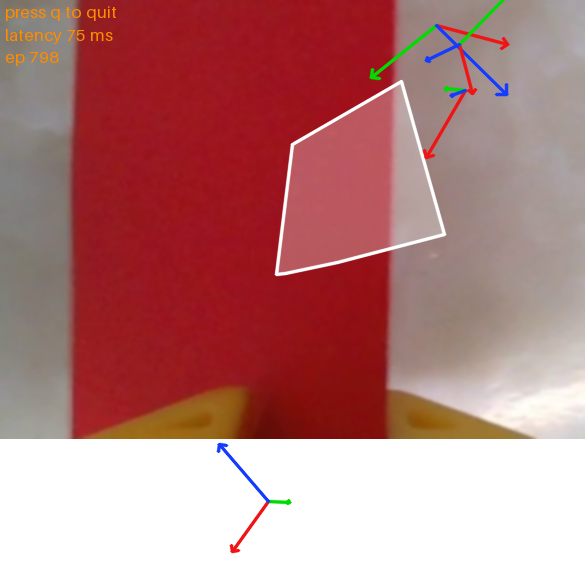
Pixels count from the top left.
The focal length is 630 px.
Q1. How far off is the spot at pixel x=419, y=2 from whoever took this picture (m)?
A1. Approximately 0.131 metres.

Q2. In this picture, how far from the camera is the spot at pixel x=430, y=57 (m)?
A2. Approximately 0.132 metres.

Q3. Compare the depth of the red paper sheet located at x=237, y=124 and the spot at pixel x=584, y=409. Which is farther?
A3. The spot at pixel x=584, y=409.

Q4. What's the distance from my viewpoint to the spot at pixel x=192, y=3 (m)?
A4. Approximately 0.111 metres.

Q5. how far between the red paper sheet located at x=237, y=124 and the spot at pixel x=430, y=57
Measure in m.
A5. Approximately 0.052 metres.

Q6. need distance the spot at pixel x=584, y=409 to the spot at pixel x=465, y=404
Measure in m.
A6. Approximately 0.025 metres.

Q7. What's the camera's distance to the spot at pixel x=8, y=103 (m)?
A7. Approximately 0.145 metres.

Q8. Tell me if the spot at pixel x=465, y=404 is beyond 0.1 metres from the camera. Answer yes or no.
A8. Yes.

